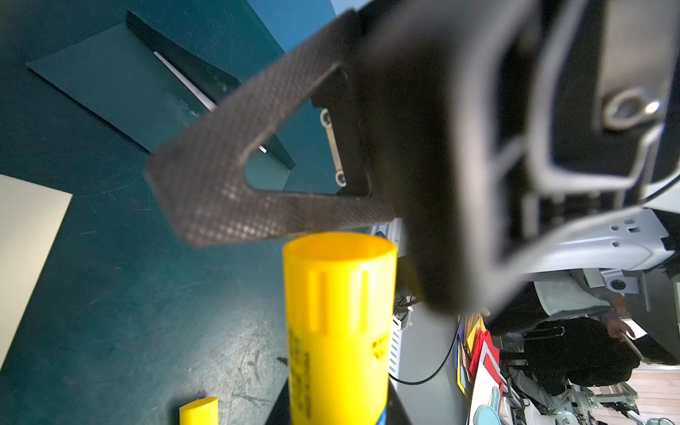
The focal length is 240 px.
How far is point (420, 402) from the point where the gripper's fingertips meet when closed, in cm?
40.5

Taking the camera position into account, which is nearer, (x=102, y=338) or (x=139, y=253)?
(x=102, y=338)

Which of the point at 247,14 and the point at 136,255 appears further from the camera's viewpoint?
the point at 247,14

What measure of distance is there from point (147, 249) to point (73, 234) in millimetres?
44

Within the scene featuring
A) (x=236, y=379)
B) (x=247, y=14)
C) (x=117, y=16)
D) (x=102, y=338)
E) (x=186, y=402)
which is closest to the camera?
(x=102, y=338)

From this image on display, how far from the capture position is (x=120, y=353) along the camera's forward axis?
0.170 meters

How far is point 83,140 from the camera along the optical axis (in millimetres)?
192

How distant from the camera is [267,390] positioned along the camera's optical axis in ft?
0.766

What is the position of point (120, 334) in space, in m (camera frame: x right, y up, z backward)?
(-0.157, -0.072, -0.173)

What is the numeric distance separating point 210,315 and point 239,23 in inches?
16.11

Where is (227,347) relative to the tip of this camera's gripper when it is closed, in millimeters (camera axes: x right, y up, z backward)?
(-100, -52, -125)

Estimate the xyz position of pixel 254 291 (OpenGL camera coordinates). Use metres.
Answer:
(-0.088, -0.063, -0.256)

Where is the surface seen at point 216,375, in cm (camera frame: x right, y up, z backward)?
(-10.4, -11.9, -20.8)

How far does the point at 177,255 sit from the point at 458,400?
1.913 ft

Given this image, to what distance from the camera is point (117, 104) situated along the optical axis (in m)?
0.217

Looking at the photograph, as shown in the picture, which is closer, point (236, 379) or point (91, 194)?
point (91, 194)

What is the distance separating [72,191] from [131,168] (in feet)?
0.141

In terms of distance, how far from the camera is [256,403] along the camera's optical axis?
22.3cm

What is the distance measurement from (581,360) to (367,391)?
229.1 centimetres

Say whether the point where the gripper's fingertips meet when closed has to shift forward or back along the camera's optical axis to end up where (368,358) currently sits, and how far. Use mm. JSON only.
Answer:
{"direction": "back", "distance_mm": 37}

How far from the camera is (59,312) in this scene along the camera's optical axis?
0.510ft

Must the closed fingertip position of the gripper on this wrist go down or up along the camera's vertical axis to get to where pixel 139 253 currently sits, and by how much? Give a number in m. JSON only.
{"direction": "up", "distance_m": 0.032}

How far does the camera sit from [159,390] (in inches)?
7.02

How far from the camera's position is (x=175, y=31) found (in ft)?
0.940

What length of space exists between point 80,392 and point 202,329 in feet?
0.250

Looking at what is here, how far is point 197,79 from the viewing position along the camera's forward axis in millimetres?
273

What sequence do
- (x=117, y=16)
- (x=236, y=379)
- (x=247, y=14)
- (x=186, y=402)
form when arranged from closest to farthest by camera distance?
1. (x=186, y=402)
2. (x=236, y=379)
3. (x=117, y=16)
4. (x=247, y=14)
